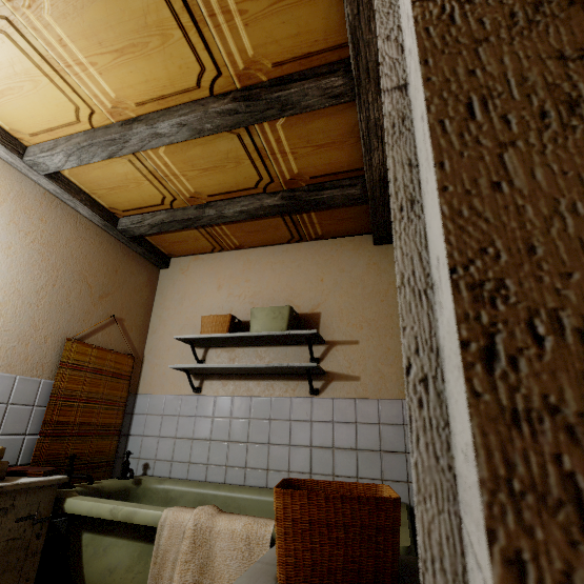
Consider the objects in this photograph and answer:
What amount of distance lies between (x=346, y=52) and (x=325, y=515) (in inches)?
75.1

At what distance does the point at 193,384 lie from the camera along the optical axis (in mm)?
2932

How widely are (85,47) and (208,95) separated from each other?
608mm

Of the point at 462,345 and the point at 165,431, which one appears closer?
the point at 462,345

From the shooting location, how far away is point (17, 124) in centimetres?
211

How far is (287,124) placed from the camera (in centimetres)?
205

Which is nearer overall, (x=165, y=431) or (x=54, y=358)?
(x=54, y=358)

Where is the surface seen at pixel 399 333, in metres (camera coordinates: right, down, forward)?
(0.86, 0.33, 2.72)

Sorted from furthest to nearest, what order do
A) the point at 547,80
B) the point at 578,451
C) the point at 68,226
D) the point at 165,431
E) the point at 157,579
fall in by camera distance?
the point at 165,431, the point at 68,226, the point at 157,579, the point at 547,80, the point at 578,451

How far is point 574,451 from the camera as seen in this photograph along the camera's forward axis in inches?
12.0

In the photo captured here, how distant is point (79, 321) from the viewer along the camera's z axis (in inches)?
105

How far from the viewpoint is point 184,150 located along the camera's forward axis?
89.3 inches

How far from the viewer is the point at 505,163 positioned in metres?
0.43

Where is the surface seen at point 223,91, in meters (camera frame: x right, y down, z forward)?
(-0.38, -1.10, 1.86)

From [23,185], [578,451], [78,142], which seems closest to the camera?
[578,451]

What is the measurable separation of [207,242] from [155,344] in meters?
1.15

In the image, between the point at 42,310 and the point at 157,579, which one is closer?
the point at 157,579

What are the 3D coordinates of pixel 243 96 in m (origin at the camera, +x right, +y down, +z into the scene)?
(-0.26, -1.04, 1.81)

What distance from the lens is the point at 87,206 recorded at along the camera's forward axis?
2711mm

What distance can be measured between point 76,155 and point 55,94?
0.36m

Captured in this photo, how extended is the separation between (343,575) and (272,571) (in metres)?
0.19

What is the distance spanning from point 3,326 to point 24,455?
2.85 feet

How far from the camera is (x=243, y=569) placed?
146cm
